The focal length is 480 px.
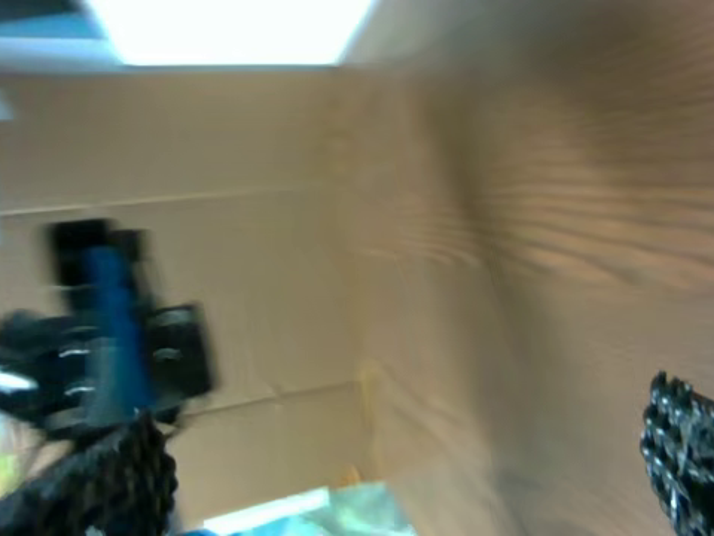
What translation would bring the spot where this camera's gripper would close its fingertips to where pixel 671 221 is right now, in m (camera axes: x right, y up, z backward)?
(0.156, 0.059, -0.143)

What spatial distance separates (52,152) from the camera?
2.606 feet

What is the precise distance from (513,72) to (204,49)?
626 mm

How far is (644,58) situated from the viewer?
0.241 meters

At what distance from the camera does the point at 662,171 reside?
239mm

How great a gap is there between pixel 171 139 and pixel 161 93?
3.05 inches

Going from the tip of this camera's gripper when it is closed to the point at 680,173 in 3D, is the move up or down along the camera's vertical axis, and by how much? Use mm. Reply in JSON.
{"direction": "up", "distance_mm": 82}

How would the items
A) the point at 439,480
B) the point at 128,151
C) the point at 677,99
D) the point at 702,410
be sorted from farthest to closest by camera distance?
the point at 128,151 → the point at 439,480 → the point at 677,99 → the point at 702,410

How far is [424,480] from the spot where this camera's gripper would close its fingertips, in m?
0.652

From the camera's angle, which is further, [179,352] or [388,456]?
[388,456]

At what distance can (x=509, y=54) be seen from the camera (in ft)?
1.171

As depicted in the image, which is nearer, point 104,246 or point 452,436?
point 104,246

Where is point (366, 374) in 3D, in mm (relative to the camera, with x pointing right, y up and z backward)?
(21, -207, -940)

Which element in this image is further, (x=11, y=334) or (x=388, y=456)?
(x=388, y=456)

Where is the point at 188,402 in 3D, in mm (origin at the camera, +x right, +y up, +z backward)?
(-100, -80, -295)

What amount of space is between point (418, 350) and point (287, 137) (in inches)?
18.93

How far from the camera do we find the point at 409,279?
635 millimetres

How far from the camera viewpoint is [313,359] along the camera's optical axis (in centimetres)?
93.7

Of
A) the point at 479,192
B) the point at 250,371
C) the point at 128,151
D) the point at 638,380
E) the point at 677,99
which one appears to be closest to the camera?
the point at 677,99

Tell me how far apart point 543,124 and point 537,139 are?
1.2 centimetres

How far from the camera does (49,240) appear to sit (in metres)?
0.303

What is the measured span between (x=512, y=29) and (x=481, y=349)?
0.925 feet

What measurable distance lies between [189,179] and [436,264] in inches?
20.24

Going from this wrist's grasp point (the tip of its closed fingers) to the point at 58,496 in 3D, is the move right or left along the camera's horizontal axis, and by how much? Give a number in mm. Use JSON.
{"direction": "left", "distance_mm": 49}

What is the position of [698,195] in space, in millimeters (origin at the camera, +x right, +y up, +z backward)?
(165, 35, -221)

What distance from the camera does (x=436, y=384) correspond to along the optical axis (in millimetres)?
588

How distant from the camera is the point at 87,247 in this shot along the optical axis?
30.5cm
